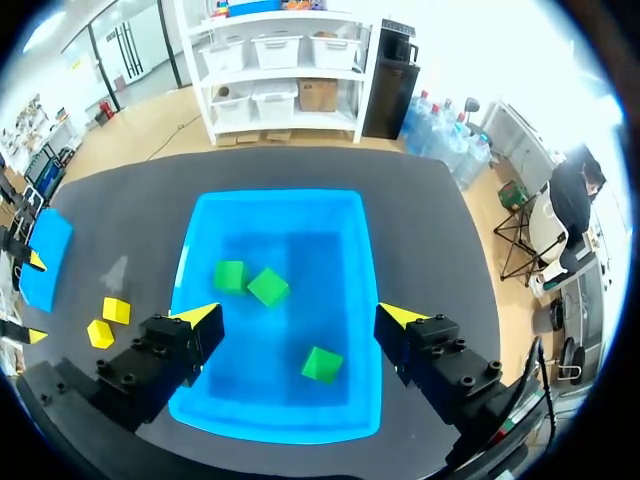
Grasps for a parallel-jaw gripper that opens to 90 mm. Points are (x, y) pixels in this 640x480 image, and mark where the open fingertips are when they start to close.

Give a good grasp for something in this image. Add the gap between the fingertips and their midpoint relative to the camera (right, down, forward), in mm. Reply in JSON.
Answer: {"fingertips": [[312, 395], [328, 329]], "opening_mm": 73, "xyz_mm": [13, 128, 180]}

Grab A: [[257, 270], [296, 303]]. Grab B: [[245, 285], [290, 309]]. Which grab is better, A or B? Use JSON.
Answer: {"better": "A", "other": "blocked"}

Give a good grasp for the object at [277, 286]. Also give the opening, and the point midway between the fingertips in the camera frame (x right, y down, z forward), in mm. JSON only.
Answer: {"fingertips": [[251, 317], [293, 268]], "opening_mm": 70, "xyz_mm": [-36, 63, 216]}

